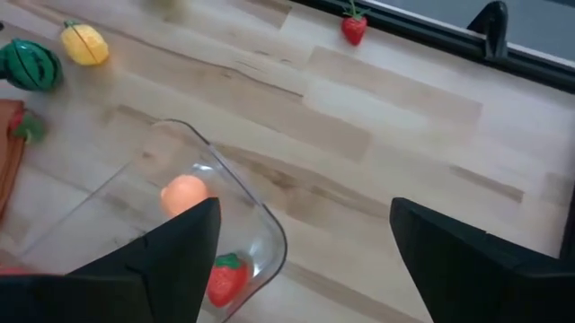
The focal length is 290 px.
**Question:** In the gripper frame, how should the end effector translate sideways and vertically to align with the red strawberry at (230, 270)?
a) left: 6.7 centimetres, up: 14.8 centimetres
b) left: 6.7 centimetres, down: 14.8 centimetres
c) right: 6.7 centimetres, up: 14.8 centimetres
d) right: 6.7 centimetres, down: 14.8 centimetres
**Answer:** b

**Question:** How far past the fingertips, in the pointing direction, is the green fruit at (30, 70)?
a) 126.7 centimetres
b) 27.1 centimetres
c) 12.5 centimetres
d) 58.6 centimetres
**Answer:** b

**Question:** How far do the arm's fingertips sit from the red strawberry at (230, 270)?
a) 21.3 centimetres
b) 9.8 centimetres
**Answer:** a

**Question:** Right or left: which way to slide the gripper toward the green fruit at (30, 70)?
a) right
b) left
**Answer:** b

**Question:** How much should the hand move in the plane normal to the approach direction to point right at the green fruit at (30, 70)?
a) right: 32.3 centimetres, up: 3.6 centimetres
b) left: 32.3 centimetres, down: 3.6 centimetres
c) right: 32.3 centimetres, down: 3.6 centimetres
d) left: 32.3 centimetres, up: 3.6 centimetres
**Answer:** d

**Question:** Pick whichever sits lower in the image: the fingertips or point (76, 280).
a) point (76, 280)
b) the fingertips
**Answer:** a

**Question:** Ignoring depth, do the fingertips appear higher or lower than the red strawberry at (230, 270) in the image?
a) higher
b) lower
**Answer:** a

